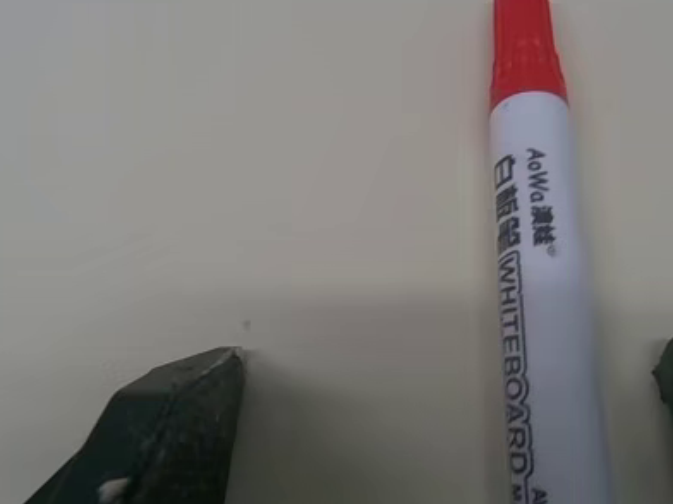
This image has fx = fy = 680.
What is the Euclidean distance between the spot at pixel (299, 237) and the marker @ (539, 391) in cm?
approximately 5.1 centimeters
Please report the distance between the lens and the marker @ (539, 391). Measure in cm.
approximately 9.2 centimeters
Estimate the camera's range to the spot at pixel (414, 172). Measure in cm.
approximately 12.5 centimeters
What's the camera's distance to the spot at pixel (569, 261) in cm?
approximately 10.0 centimeters
